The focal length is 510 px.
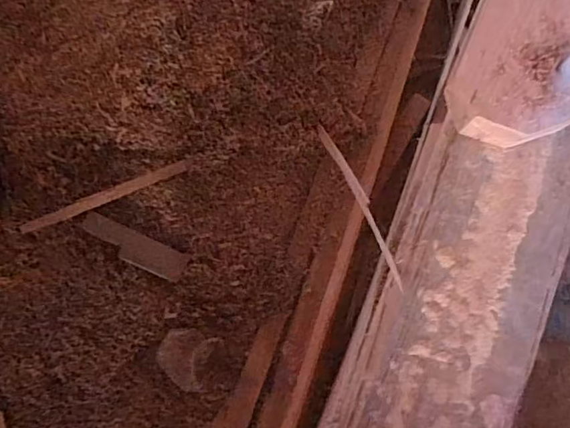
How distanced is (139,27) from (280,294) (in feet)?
1.46

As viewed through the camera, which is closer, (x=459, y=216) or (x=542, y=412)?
(x=459, y=216)

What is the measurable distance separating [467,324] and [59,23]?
0.68m

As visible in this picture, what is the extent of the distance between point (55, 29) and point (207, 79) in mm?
229

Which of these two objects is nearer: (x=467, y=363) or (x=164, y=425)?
(x=467, y=363)

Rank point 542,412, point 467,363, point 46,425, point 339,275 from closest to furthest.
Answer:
point 467,363 < point 46,425 < point 339,275 < point 542,412

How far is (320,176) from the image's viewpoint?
2.666ft

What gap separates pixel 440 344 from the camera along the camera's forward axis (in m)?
0.43

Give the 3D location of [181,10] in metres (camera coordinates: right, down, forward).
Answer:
(-0.150, -0.296, 0.741)

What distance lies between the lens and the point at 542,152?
1.492 feet

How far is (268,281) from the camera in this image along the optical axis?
781mm

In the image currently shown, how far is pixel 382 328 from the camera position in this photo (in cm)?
44.3

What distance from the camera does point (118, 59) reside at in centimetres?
73.1

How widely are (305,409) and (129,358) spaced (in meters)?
0.27

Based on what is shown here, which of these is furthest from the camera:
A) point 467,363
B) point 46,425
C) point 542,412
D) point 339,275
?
point 542,412

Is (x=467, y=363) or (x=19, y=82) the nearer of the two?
(x=467, y=363)

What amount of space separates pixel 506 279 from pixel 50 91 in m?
0.64

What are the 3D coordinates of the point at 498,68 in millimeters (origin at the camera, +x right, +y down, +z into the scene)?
(175, -119, 418)

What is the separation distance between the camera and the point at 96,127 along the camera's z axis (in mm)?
716

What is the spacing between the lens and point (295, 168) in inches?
31.55

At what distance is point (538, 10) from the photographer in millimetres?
420

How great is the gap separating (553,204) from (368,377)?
22.2 centimetres

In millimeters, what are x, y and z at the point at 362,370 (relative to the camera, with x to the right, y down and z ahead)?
(66, 134, 437)
